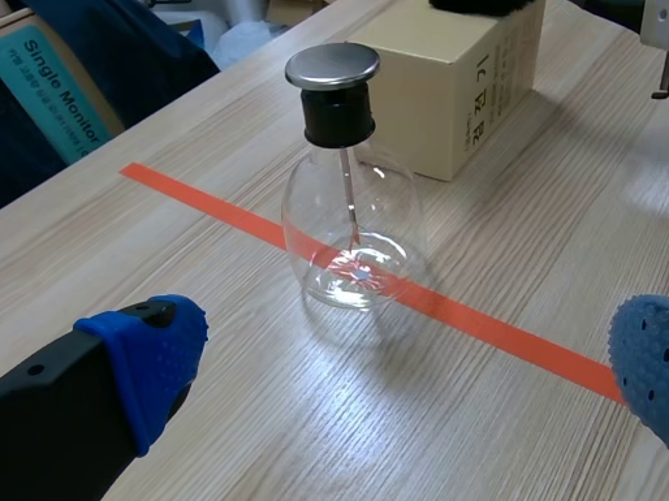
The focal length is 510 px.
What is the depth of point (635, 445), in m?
0.267
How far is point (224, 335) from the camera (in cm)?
35.0
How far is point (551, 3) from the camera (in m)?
0.631
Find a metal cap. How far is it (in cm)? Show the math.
Pixel: (331, 65)
Endpoints: (285, 67), (378, 67)
Apparent size = 378 - 285 = 93 px
Real size: about 4.7 cm
Depth = focal length * real size / apparent size = 510 * 4.7 / 93 = 25.8 cm
